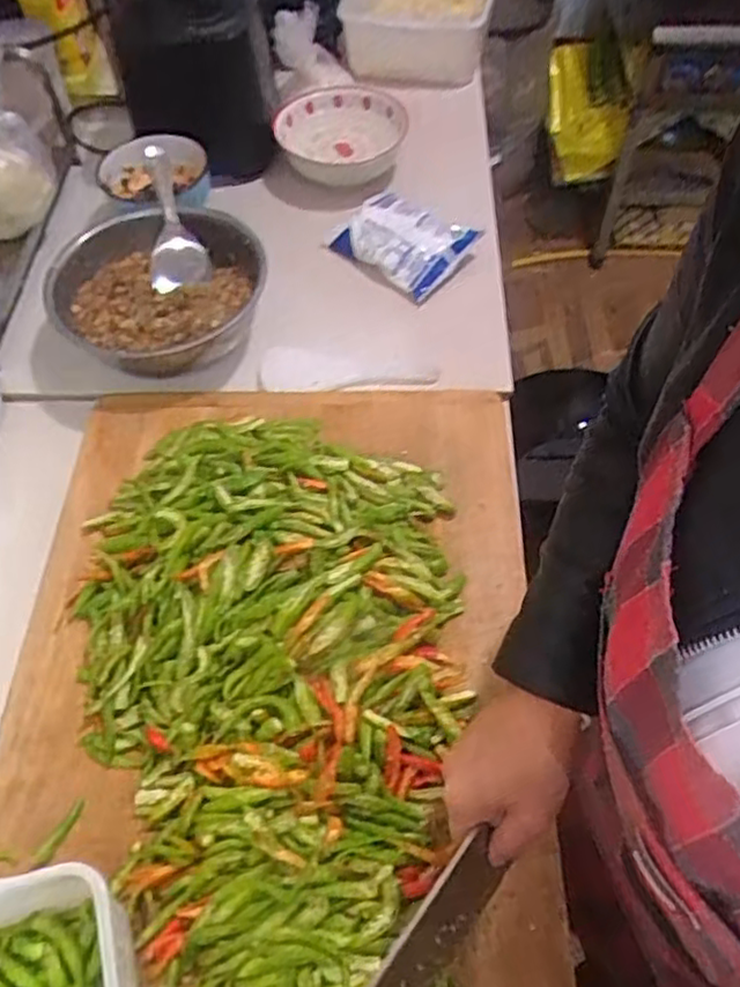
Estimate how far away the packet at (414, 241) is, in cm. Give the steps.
Opposite edges: (357, 209), (456, 272)
Real span ~ 14.2 cm
Apparent span = sqrt((456 - 357)**2 + (272 - 209)**2) = 117 px
Focal length ~ 750 px
Distance from the camera = focal length * real span / apparent span = 750 * 14.2 / 117 = 91.0 cm
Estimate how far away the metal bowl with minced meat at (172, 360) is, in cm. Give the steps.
Opposite edges: (43, 285), (265, 285)
Real span ~ 24.9 cm
Apparent span = 265 - 43 = 222 px
Distance from the camera = focal length * real span / apparent span = 750 * 24.9 / 222 = 84.1 cm
